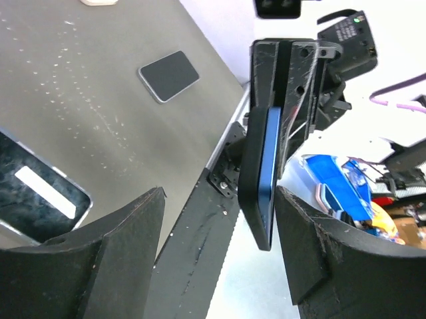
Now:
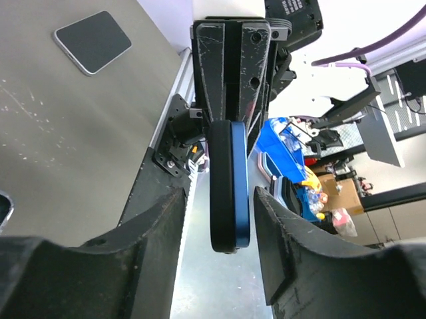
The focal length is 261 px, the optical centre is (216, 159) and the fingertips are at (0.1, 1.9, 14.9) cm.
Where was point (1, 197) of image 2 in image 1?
[85, 195]
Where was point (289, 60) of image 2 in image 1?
[342, 86]
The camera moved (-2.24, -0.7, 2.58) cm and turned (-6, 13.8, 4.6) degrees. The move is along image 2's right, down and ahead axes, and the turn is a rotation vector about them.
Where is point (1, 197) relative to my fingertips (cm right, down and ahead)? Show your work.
Match in image 1: (85, 195)
Lens distortion: small
Corrected for the turn = (85, 195) rotated by (6, -13.8, -4.6) degrees = (-1, 186)
Parallax in y = 186 − 197 = -11 px
Pixels from centre = 186 − 159 = 27 px
Depth = (focal length × move down − pixels from centre × move ahead) / parallax = (261 × (-0.7) − 27 × 2.58) / (-11) = (-182.7 − 69.66) / (-11) = -252.36 / (-11) = 22.9 cm
Right of the camera ≈ -19.1 cm
Down from the camera ≈ 3.3 cm
From the fingertips = (right, down, depth) − fingertips = (-19.1, 3.3, 22.9) − (0.1, 1.9, 14.9) = (-19.2, 1.4, 8.0) cm
Between the fingers? no
